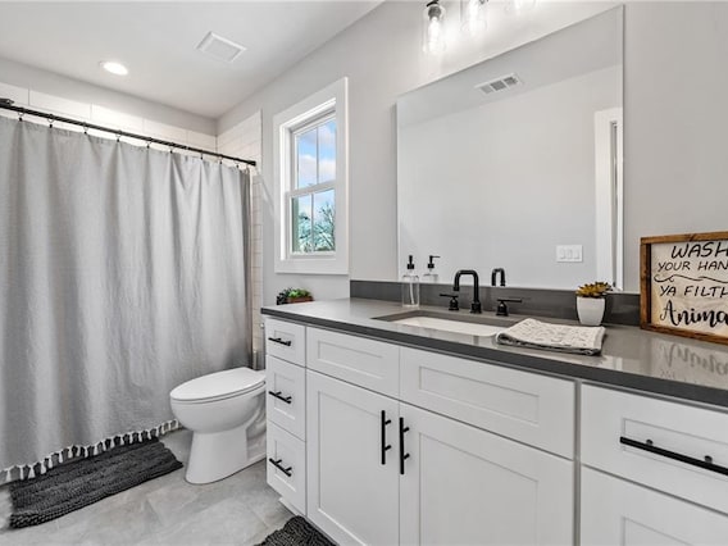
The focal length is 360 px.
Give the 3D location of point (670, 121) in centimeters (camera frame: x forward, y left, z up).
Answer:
(108, -93, 46)

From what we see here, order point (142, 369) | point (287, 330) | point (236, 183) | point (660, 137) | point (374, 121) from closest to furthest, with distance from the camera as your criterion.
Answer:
point (660, 137) → point (287, 330) → point (374, 121) → point (142, 369) → point (236, 183)

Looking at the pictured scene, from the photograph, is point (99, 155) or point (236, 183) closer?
point (99, 155)

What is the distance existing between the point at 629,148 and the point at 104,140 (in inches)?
105

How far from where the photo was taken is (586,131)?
1235 millimetres

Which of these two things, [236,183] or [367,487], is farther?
[236,183]

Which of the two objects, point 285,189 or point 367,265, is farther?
point 285,189

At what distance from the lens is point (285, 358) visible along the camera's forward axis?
1.52 meters

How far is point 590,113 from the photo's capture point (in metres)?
1.23

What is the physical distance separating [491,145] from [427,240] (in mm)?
488

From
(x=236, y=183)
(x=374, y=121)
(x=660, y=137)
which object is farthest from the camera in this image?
(x=236, y=183)

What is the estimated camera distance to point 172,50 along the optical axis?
222cm

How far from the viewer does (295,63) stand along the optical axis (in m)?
2.40

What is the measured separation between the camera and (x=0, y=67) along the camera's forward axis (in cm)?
226

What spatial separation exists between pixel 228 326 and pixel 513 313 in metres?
2.08

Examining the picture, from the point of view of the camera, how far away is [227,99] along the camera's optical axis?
2.89 meters

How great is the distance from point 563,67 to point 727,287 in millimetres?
884

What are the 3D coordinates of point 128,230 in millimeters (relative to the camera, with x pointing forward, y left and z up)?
(2282, 1483, 270)

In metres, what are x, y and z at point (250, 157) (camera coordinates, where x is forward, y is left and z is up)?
(2.89, 0.91, 0.93)

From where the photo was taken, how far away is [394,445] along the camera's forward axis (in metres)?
1.11

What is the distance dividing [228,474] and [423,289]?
1.43m

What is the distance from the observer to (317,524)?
4.60ft

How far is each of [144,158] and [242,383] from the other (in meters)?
1.59
